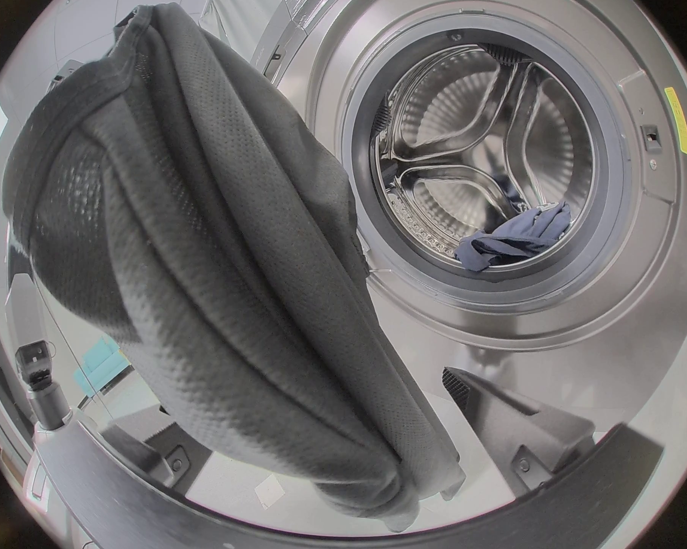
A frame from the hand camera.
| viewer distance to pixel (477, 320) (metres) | 0.23 |
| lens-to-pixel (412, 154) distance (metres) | 0.45 |
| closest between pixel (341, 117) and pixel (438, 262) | pixel (341, 117) |
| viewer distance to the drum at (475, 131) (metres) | 0.30 |
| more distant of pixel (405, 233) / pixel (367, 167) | pixel (405, 233) |
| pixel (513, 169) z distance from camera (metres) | 0.29 |
